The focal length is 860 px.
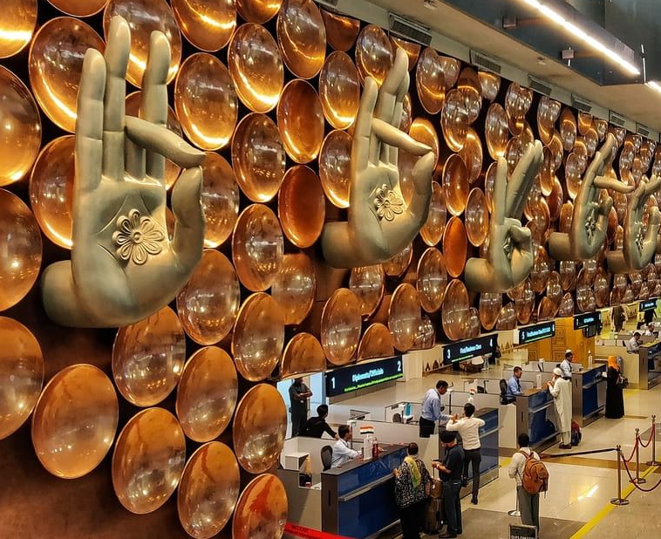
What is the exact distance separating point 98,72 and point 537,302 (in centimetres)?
750

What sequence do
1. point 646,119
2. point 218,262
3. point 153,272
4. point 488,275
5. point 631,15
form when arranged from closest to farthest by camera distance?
point 153,272 → point 218,262 → point 488,275 → point 631,15 → point 646,119

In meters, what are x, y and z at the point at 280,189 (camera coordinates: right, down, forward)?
(-0.38, -0.62, 6.79)

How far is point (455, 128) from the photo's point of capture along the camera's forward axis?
8.89 metres

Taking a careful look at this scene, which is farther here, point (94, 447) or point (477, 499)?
point (477, 499)

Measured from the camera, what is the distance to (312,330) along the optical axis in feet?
23.6

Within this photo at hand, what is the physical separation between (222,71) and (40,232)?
193 cm

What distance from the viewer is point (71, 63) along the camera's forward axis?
5243mm

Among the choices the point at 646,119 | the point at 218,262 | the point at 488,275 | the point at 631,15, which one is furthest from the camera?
the point at 646,119

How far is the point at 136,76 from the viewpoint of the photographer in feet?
18.4

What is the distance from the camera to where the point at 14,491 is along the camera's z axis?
200 inches

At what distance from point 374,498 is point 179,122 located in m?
5.55

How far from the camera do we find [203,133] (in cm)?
613

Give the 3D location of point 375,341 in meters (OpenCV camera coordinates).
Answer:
(0.40, 0.64, 7.68)

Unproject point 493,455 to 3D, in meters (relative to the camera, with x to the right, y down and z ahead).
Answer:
(2.49, 2.85, 12.99)

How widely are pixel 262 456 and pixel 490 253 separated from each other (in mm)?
2977

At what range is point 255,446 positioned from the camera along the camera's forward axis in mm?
6845

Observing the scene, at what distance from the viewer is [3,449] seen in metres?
4.98

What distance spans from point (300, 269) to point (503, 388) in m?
8.71

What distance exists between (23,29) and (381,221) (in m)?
2.91

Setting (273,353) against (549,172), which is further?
(549,172)

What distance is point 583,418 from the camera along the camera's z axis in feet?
54.6

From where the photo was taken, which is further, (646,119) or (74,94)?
(646,119)
